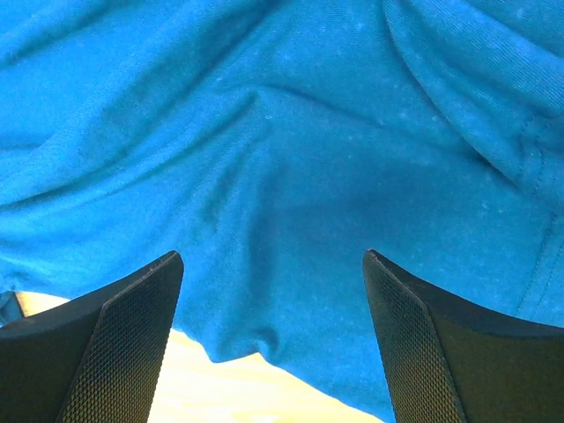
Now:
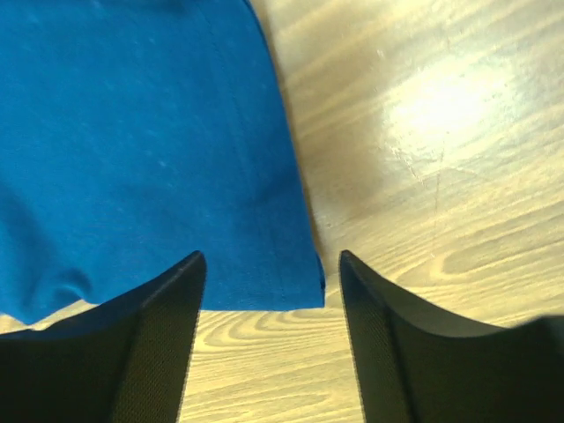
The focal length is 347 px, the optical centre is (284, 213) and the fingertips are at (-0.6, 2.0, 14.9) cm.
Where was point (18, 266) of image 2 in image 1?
[236, 311]
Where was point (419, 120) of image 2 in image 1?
out of view
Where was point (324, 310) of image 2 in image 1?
out of view
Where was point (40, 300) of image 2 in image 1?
[234, 345]
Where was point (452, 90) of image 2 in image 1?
out of view
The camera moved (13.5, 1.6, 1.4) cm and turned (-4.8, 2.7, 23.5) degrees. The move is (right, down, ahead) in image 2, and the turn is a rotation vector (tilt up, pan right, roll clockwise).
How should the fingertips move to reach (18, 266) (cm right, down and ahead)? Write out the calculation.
Match in image 1: (236, 311)
Lens distortion: small
Corrected for the turn = (236, 311) rotated by (4.8, -2.7, -23.5) degrees = (258, 295)
Shift in x = 258 − 18 = 240 px
Pixels from centre = 258 − 284 = -26 px
Depth = (focal length × move right − pixels from centre × move ahead) / shift = (347 × 13.5 − (-26) × 1.4) / 240 = (4684.5 − (-36.4)) / 240 = 4720.9 / 240 = 19.7 cm
Right of the camera ≈ -15.3 cm
Down from the camera ≈ 3.1 cm
Offset = (right, down, depth) − fingertips = (-15.3, 3.1, 19.7) − (-0.6, 2.0, 14.9) = (-14.7, 1.1, 4.8) cm
Between the fingers? no
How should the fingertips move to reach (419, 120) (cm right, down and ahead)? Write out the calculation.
Match in image 1: out of view, so can't triangulate
Depth ≈ 14.0 cm
Right of the camera = (x − centre x) × depth / focal length = (419 − 284) × 14.0 / 347 = 5.4 cm
Down from the camera = (y − centre y) × depth / focal length = (120 − 213) × 14.0 / 347 = -3.8 cm
Offset = (right, down, depth) − fingertips = (5.4, -3.8, 14.0) − (-0.6, 2.0, 14.9) = (6.0, -5.8, -0.9) cm
Between the fingers? no
